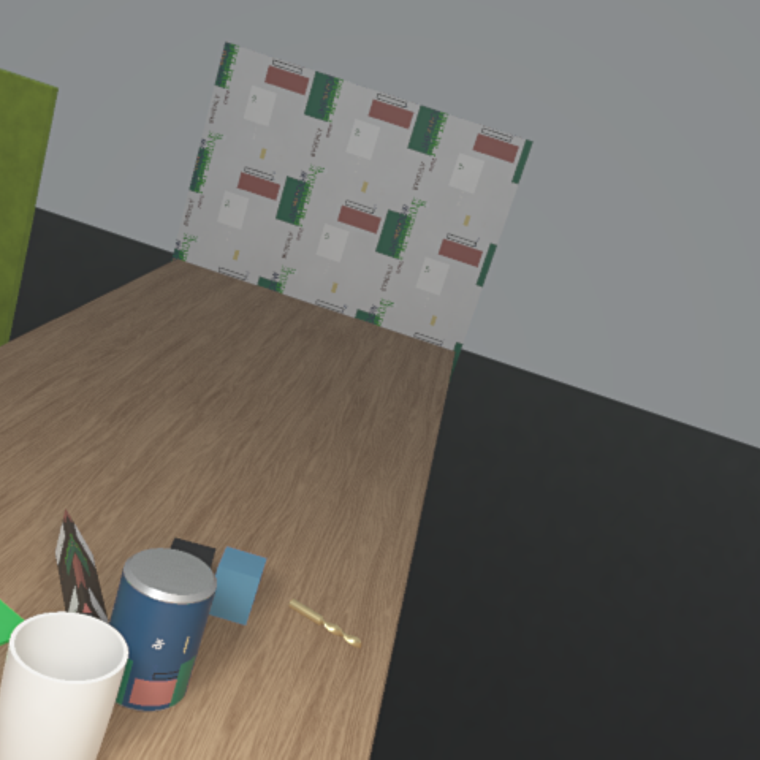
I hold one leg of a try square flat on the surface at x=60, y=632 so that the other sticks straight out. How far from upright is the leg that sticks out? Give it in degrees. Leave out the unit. 90
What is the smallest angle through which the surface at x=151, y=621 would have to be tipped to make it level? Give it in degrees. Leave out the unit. 90
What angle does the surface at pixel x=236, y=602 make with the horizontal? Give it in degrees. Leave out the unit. 90
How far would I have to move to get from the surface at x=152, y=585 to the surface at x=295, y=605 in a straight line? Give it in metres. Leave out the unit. 0.253
